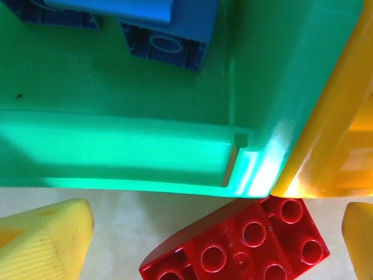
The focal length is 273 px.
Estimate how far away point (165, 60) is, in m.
0.114
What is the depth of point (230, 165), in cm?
7.9
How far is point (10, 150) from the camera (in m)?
0.073
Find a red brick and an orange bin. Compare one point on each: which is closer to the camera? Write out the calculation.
Red brick: pixel (241, 249), depth ≈ 9.6 cm
Orange bin: pixel (360, 55), depth ≈ 5.5 cm
Comparison: 5.5 < 9.6
Closer: orange bin
